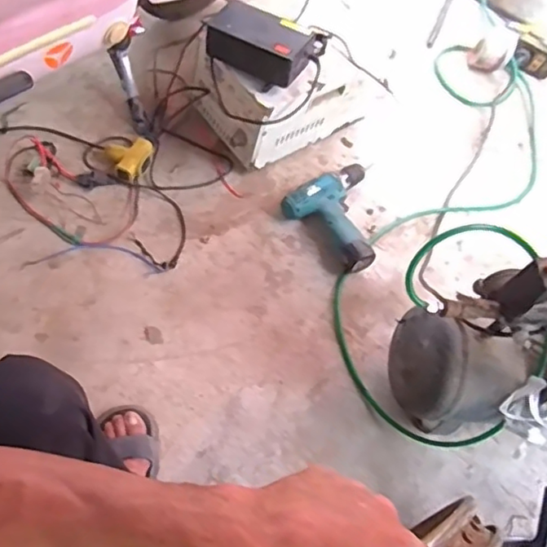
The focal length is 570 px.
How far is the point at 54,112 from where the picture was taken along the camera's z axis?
46.62 inches

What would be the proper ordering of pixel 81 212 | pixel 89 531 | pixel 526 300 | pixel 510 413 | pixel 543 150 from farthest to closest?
pixel 543 150 → pixel 81 212 → pixel 510 413 → pixel 526 300 → pixel 89 531

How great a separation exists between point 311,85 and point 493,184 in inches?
19.17

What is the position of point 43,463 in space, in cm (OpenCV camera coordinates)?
(-14.0, 11.6, 32.1)

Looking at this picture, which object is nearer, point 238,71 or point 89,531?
point 89,531

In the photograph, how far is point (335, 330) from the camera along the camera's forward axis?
3.431 feet

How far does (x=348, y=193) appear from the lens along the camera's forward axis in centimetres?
121.7

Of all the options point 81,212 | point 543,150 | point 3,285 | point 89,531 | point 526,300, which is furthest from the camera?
point 543,150

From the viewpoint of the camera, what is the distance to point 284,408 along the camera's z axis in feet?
3.161

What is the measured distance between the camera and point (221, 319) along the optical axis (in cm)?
101.3

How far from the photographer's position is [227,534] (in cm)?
29.8

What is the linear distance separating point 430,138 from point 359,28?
0.294 metres

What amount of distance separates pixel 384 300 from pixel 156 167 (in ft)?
1.649

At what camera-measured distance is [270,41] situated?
3.433 ft

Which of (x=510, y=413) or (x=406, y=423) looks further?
(x=406, y=423)

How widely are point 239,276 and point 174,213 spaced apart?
0.573 feet

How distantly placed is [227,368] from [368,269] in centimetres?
33.9

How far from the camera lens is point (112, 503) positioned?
30.0cm

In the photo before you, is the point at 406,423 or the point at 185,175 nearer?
the point at 406,423

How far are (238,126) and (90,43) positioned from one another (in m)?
0.306

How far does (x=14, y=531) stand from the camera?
28.9cm

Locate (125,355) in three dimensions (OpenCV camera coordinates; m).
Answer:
(-0.250, 0.138, 0.934)

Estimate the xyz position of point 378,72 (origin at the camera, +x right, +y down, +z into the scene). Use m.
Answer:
(0.183, -0.374, 1.201)
